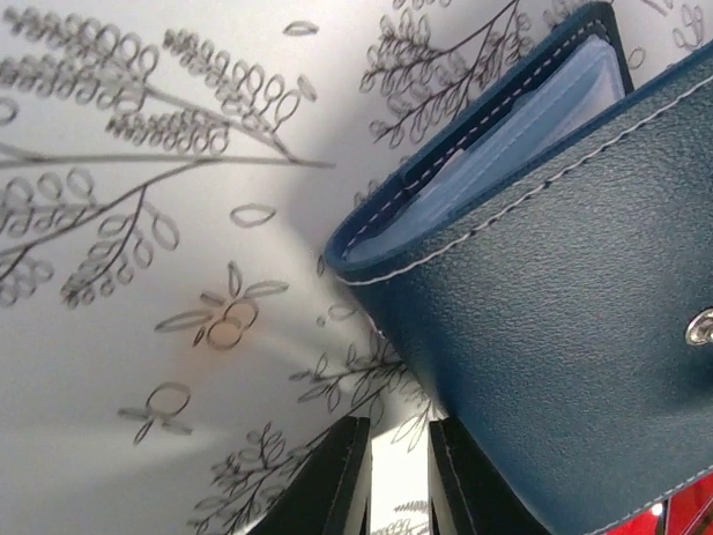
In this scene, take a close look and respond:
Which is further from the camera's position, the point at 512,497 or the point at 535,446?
the point at 535,446

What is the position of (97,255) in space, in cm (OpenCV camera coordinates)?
(-3.3, -0.2, 6.7)

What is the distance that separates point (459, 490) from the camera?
0.065 meters

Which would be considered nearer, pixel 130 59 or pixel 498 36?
pixel 130 59

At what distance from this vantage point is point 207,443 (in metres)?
0.082

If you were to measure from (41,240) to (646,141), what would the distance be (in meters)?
0.082

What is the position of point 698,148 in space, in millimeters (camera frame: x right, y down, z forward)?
(51, -18, 71)

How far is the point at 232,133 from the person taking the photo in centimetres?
7.1

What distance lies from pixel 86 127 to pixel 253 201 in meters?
0.023

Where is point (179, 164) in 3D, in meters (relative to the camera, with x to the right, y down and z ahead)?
(-0.024, -0.014, 0.069)

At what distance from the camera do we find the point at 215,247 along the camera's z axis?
7.4 cm

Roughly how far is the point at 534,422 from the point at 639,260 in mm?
37

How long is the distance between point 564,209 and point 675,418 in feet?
0.211

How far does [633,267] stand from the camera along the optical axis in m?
0.080

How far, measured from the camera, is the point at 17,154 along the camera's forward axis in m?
0.060

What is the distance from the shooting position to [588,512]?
0.116 metres

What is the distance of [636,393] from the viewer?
0.096 m

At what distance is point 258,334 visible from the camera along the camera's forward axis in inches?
3.21

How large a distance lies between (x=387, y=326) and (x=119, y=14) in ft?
0.183

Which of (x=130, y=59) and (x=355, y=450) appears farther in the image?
(x=355, y=450)

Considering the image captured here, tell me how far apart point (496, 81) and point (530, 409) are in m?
0.062
